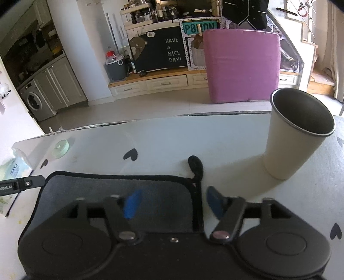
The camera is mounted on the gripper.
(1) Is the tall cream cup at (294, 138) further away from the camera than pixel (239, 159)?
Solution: No
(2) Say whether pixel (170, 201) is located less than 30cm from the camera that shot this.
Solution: Yes
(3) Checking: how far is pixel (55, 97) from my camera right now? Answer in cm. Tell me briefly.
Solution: Pixel (55, 97) appears at a camera distance of 190.9cm.
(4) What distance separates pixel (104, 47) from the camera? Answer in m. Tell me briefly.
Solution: Relative to the camera, pixel (104, 47) sits at a depth of 1.583m.
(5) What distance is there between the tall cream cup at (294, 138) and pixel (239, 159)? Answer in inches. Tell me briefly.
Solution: Straight-line distance, the tall cream cup at (294, 138) to pixel (239, 159): 4.1in.
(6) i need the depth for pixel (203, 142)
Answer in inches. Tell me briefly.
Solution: Pixel (203, 142) lies at roughly 10.1in from the camera.
